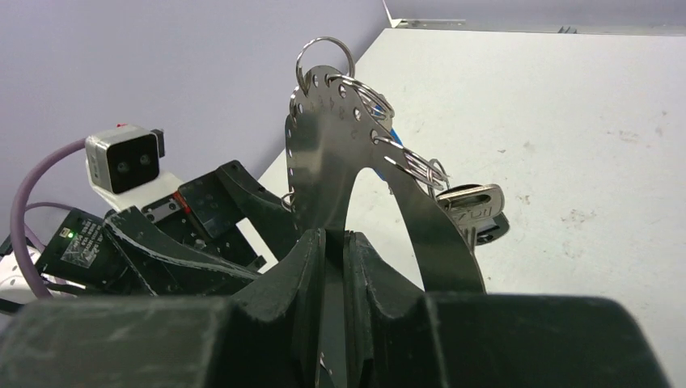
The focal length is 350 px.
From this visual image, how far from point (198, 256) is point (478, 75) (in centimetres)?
62.9

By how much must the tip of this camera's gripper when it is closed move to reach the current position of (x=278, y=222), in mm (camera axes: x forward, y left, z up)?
(140, 48, -6)

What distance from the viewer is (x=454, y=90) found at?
675 millimetres

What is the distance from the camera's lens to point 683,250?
0.379 metres

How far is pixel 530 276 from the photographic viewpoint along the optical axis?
0.433m

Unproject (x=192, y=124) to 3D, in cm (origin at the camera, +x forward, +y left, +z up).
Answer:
(68.2, 28.9, 13.4)

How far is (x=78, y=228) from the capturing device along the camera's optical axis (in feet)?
0.922

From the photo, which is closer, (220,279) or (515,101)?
(220,279)

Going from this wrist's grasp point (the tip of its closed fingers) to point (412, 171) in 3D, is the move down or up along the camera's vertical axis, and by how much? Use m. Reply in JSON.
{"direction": "up", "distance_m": 0.025}

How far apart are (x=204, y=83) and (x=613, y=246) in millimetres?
697

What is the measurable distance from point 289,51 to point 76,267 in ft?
2.065

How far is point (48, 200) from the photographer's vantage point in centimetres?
56.2

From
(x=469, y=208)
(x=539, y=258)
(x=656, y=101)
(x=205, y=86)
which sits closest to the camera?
(x=469, y=208)

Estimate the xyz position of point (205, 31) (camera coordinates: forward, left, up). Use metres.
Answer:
(0.641, 0.248, 0.298)

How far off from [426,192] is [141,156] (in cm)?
24.3

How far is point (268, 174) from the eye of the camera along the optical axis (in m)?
0.797

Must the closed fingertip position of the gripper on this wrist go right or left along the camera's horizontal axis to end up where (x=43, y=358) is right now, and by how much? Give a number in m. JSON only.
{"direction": "left", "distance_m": 0.022}

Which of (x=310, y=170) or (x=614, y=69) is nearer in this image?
(x=310, y=170)

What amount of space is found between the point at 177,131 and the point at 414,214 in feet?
2.172

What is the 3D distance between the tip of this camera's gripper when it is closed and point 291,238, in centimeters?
14.3

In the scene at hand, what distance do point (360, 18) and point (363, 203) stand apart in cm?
52.7

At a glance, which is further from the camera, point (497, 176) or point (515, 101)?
point (515, 101)

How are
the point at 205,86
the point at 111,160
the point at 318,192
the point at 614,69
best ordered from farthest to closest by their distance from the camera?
1. the point at 205,86
2. the point at 614,69
3. the point at 111,160
4. the point at 318,192

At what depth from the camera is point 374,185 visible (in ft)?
2.078

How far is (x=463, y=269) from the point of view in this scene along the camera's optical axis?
98mm

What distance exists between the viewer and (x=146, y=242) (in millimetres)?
223

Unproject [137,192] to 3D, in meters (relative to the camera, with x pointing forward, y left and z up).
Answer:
(0.271, 0.158, 0.001)
